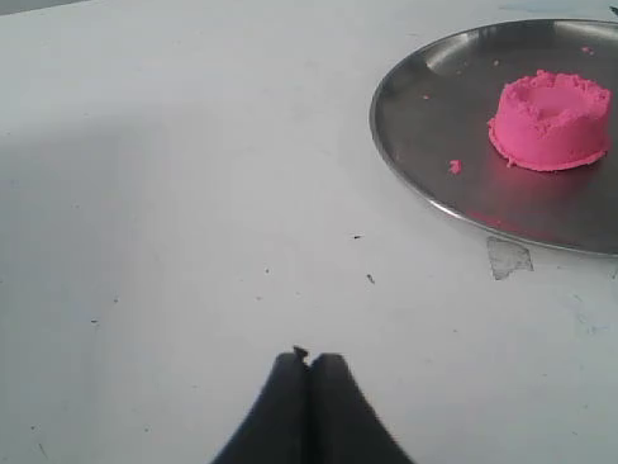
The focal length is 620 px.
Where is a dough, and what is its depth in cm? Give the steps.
Pixel: (547, 121)
Edge pixels: (547, 172), (552, 73)
Size in the image = sqrt((552 - 547)^2 + (172 - 73)^2) = 99 px
True size: about 6.1 cm
Distance from the camera = focal length * true size / size in the image = 620 * 6.1 / 99 = 38.2 cm
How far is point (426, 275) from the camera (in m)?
0.320
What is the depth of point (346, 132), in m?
0.430
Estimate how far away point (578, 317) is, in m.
0.292
